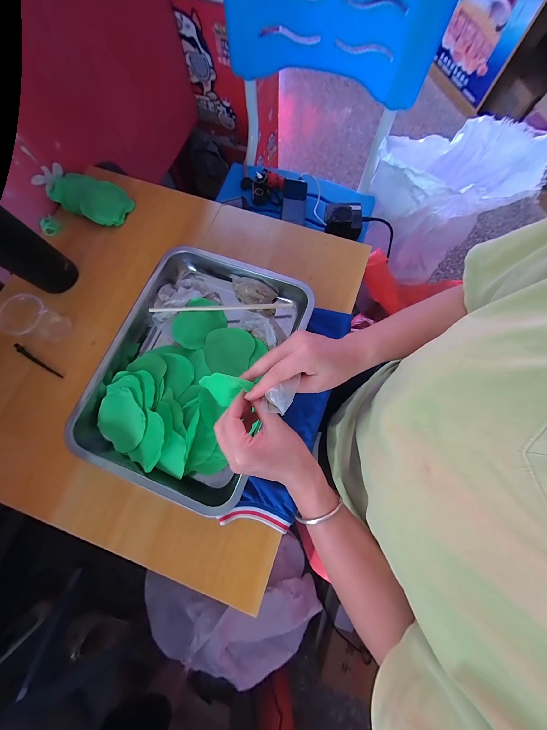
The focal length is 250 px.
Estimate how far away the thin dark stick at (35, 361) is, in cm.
41.0
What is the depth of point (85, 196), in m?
0.472
